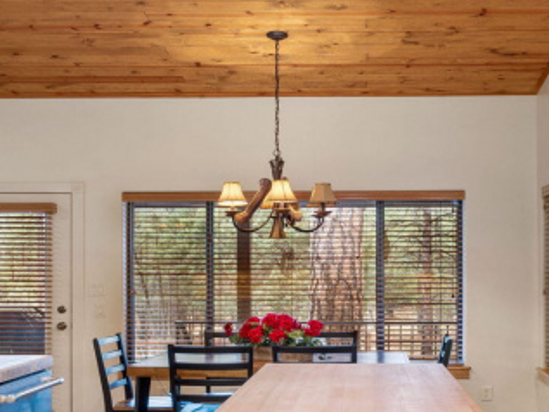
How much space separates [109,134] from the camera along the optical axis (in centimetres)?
603

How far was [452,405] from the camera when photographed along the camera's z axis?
219cm

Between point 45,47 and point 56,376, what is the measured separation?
94.7 inches

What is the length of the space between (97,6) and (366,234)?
96.9 inches

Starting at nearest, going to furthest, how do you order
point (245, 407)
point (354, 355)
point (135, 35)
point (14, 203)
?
point (245, 407) → point (354, 355) → point (135, 35) → point (14, 203)

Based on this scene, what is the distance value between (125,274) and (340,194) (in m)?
1.75

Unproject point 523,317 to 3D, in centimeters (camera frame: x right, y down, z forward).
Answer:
(189, 84, 553)

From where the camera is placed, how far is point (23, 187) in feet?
19.8

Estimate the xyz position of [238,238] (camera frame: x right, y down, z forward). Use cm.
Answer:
(-26, 26, 589)

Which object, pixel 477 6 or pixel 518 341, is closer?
pixel 477 6

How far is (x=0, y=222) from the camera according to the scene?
605 cm

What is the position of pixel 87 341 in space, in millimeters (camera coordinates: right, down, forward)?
(-1420, 1057, 5923)

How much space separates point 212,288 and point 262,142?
3.87 feet

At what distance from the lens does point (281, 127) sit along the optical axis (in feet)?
19.3

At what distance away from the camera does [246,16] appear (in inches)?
187

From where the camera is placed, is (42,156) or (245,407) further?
(42,156)

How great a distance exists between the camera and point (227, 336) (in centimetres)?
541

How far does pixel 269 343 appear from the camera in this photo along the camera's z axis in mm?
4400

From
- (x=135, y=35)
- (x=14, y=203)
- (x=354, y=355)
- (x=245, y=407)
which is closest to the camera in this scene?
(x=245, y=407)

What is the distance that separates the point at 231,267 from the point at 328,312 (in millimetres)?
823

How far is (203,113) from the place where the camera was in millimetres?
5963

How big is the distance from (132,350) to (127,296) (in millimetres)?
415

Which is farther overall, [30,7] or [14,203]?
[14,203]
